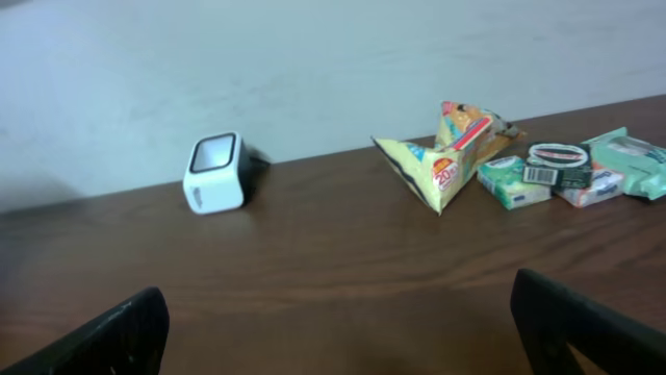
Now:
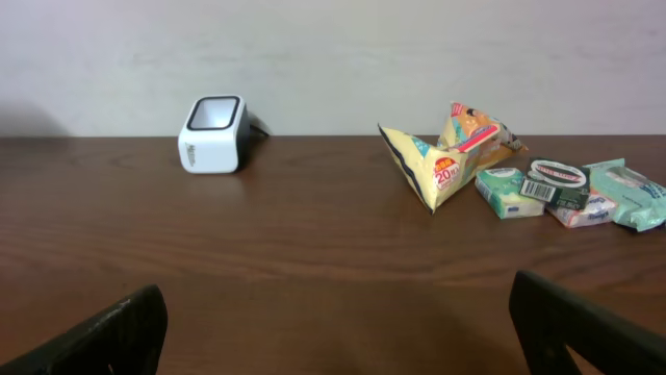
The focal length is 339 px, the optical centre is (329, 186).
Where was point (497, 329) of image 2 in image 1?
hidden
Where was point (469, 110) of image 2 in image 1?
[460, 106]
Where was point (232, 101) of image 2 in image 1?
[229, 138]
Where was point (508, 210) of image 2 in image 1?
[514, 200]
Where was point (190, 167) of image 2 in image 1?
[199, 208]
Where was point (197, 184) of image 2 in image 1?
[207, 225]
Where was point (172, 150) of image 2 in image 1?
[180, 195]
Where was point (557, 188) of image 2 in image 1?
[558, 169]
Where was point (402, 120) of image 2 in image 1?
[397, 126]
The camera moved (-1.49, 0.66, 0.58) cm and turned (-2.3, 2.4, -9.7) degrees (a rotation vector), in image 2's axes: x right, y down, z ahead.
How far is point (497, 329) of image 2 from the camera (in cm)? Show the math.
Match in image 1: hidden, so can't triangulate
Depth ≈ 27.1 cm
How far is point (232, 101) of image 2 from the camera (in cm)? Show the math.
Match in image 1: (229, 138)
Lens distortion: small
Corrected for the turn = (229, 138) rotated by (2.3, -2.4, 9.7) degrees = (224, 106)
Shift in x = 224 - 232 = -8 px, too small to triangulate
Depth ≈ 52.6 cm
